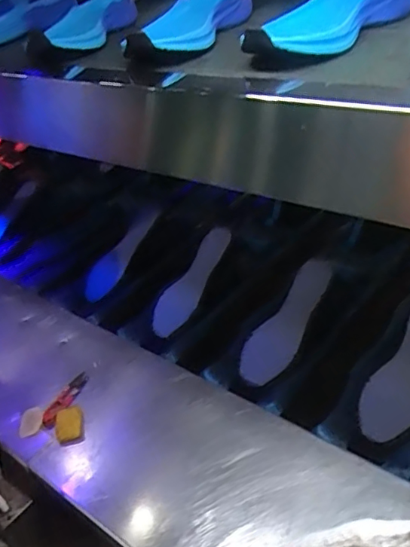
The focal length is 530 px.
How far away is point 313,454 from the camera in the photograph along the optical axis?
25.68 inches

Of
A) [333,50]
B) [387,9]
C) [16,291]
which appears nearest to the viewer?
[333,50]

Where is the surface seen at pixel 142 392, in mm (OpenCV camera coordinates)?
(-92, 174, 774)

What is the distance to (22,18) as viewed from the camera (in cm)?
92.9

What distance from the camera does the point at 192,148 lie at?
550 millimetres

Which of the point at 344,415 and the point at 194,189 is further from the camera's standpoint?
the point at 194,189

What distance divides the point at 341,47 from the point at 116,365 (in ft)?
1.79

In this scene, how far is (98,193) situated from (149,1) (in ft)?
1.74

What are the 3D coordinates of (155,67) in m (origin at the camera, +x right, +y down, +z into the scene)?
(-0.054, -0.225, 0.581)

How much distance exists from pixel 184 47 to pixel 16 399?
56.0cm

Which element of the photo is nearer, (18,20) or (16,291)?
(18,20)

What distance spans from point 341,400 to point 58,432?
0.40m

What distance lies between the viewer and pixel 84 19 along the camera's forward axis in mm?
782

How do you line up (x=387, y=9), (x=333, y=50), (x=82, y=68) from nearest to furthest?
1. (x=333, y=50)
2. (x=387, y=9)
3. (x=82, y=68)

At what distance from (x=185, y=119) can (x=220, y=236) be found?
47.0 centimetres

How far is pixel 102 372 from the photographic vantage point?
82.4cm

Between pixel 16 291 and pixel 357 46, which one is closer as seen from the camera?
pixel 357 46

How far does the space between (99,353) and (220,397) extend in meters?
0.22

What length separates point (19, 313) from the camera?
0.99 meters

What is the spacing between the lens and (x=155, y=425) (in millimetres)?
732

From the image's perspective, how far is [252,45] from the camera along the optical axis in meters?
0.51

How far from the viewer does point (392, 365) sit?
2.464ft

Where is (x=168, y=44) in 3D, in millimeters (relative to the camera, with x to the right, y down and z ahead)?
(-39, -244, 567)
